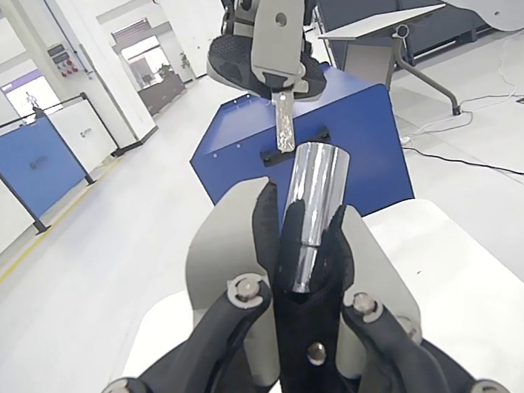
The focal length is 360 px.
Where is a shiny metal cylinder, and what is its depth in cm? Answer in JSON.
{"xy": [310, 223], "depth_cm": 11.3}
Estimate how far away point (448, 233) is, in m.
0.57
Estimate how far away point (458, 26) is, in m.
3.97
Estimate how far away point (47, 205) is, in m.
4.06
